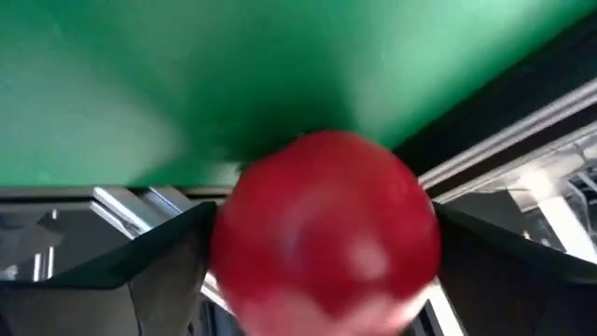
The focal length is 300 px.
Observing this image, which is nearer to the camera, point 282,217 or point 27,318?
point 27,318

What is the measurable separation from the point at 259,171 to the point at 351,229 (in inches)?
1.19

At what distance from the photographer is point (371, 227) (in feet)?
0.239

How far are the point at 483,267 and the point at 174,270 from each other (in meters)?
0.078

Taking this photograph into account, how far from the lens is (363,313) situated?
0.073m

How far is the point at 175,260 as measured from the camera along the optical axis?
7.7 centimetres

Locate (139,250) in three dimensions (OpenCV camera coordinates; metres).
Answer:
(-0.037, 0.019, 0.070)

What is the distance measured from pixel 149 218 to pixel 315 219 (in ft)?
0.212

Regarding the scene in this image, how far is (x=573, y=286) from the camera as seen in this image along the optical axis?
5.5cm

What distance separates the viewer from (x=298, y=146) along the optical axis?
8.7cm

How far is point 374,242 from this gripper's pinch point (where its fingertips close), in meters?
0.037

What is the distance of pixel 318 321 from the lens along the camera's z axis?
73 mm

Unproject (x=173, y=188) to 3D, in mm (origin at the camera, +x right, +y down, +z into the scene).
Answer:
(-47, 7, 114)

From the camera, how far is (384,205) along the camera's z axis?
2.97 inches

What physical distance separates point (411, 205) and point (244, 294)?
49 mm

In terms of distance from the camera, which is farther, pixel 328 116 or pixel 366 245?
pixel 328 116

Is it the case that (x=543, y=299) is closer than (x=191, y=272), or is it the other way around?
(x=543, y=299)

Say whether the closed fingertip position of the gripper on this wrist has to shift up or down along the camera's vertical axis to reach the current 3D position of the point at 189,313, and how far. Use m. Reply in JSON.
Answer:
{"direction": "down", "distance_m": 0.023}

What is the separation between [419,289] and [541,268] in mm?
28

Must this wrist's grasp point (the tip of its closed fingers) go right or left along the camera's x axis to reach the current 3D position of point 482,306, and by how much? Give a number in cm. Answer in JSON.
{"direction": "right", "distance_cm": 3.7}

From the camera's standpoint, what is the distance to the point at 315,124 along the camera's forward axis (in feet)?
0.321

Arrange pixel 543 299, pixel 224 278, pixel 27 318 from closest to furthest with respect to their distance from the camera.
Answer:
pixel 27 318 < pixel 543 299 < pixel 224 278

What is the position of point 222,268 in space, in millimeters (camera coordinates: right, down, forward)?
(-21, 27, 84)

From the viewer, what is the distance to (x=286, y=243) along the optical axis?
0.073m

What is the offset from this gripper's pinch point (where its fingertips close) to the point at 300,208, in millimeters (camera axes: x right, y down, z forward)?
(-10, -9, -35)

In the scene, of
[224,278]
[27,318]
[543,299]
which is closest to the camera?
[27,318]

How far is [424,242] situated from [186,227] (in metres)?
0.065
